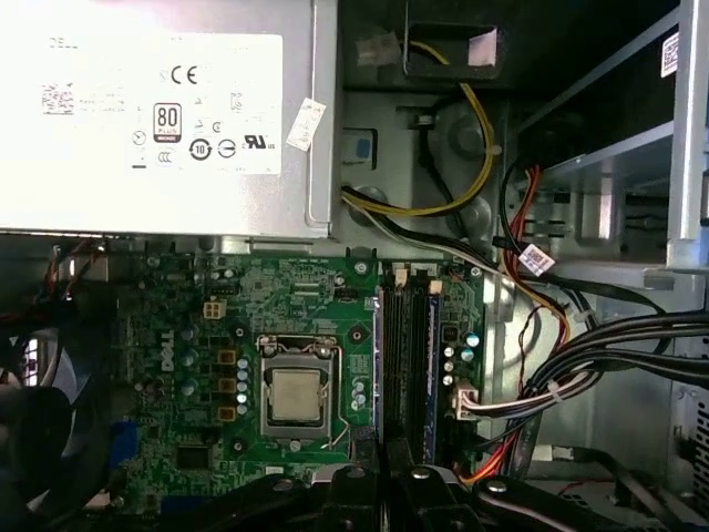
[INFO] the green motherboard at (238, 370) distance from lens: 28.0 cm.
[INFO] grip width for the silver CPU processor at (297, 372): 4.5 cm.
